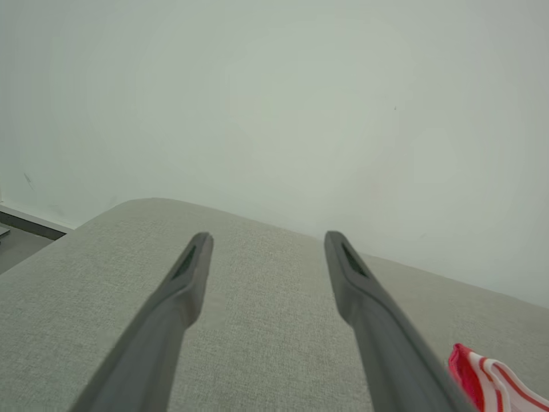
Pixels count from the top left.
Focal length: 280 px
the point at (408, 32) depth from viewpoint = 22.1 in.
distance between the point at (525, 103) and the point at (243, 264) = 26.1 in.
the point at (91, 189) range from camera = 29.3 in.
